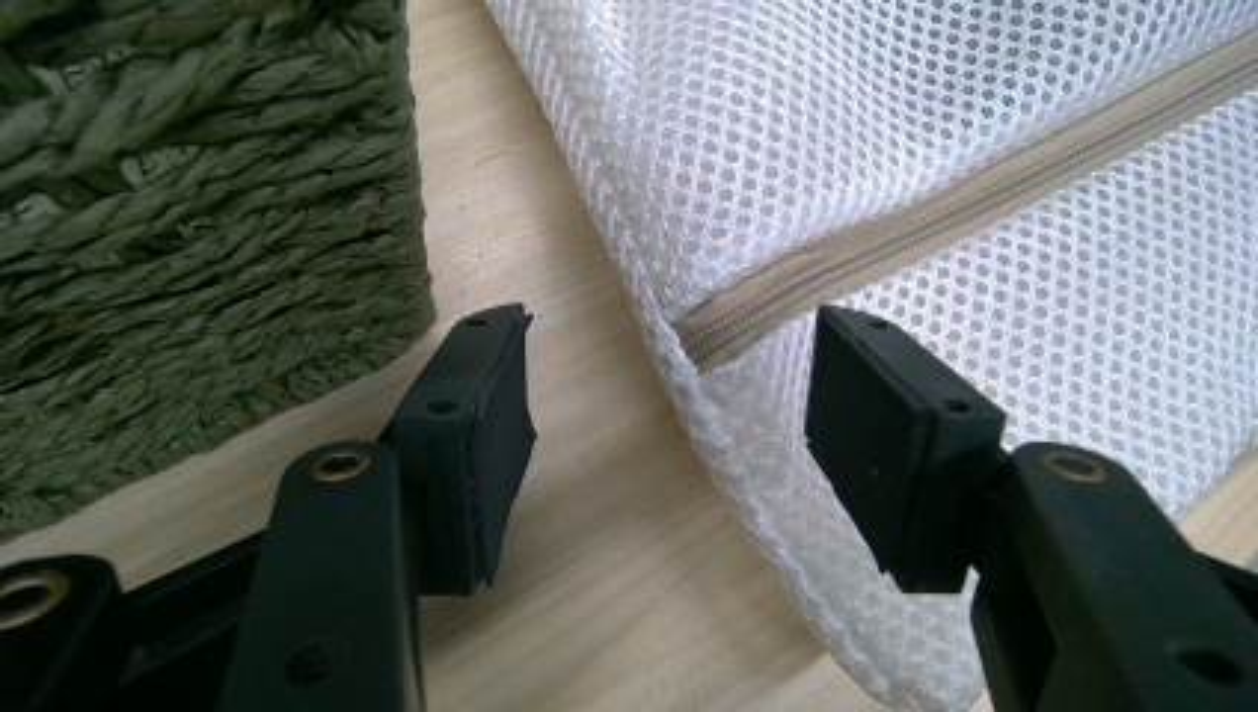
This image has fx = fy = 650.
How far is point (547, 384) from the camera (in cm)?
14.0
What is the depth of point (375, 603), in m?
0.054
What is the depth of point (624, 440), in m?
0.140
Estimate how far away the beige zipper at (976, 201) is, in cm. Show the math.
True span ≈ 1.4 cm
Edges: (964, 177), (988, 224)
Span in the image = sqrt((988 - 964)^2 + (224 - 177)^2) = 53 px
Distance from the camera = focal length * true span / span in the image = 650 * 1.4 / 53 = 17.2 cm
